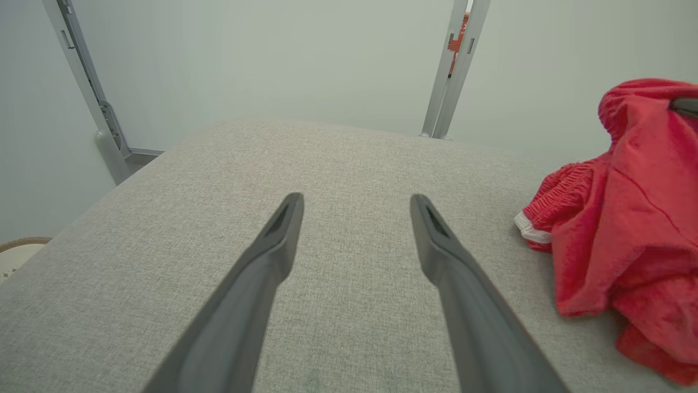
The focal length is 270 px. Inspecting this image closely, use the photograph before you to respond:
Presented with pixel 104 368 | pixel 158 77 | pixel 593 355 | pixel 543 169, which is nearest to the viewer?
pixel 104 368

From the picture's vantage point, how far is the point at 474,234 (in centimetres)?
26.4

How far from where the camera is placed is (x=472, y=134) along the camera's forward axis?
785mm

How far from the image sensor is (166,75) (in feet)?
2.494

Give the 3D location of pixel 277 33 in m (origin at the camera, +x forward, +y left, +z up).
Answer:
(0.679, 0.180, 0.395)

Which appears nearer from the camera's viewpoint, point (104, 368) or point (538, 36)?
point (104, 368)

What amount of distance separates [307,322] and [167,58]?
854 mm

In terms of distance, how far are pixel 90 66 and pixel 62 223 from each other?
48.7 centimetres

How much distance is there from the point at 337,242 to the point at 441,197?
0.458 ft

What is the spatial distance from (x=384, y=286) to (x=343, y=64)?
640 mm

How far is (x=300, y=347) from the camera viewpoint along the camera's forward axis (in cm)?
18.0

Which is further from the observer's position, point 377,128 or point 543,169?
point 377,128

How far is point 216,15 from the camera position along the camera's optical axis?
66.4cm

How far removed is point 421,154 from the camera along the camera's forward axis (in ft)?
1.299

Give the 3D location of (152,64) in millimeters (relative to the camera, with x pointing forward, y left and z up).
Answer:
(743, 555, 350)

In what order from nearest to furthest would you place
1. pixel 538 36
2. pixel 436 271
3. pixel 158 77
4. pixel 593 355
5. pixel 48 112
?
pixel 436 271, pixel 593 355, pixel 48 112, pixel 538 36, pixel 158 77

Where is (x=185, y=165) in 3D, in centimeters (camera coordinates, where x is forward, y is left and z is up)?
(34.1, 20.9, 2.8)

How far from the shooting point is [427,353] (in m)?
0.181

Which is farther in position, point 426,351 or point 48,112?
point 48,112

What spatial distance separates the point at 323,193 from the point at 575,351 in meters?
0.252

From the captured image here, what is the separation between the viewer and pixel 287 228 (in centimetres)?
8.6

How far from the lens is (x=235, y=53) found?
71.4 cm

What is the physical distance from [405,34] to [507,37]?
0.245 metres
